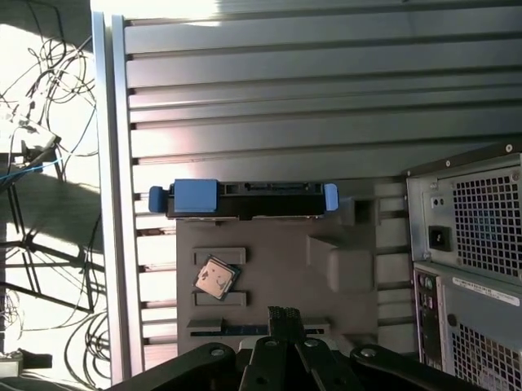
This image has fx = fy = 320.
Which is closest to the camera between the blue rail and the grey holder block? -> It's the blue rail.
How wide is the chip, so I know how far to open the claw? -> Close to 37 mm.
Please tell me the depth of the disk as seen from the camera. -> That's 203 mm.
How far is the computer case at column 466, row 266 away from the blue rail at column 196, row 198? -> 244 mm
